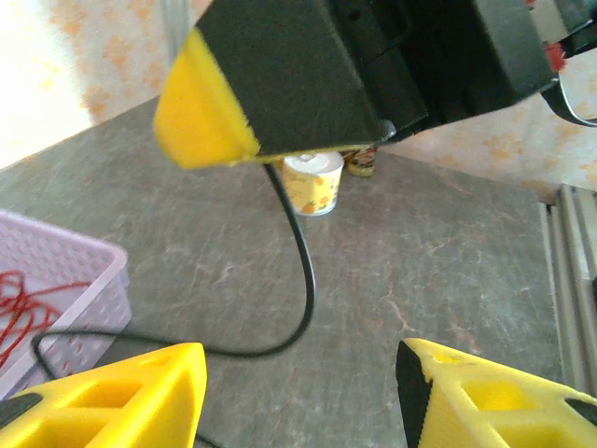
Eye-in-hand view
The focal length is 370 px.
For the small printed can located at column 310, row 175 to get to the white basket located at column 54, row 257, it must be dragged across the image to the left.
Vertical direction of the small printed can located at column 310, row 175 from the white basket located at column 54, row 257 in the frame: up
